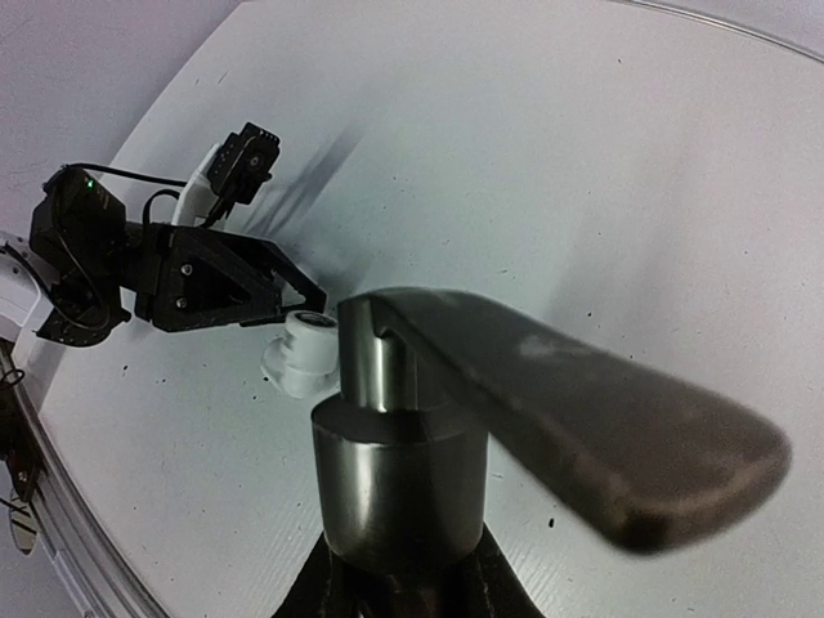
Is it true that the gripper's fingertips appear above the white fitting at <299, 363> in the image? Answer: No
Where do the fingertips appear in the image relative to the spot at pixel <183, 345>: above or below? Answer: Below
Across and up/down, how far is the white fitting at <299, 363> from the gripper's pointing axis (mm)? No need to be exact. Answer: Left by 67 mm, down by 66 mm
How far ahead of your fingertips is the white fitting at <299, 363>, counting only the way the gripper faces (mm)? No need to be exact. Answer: 170 mm
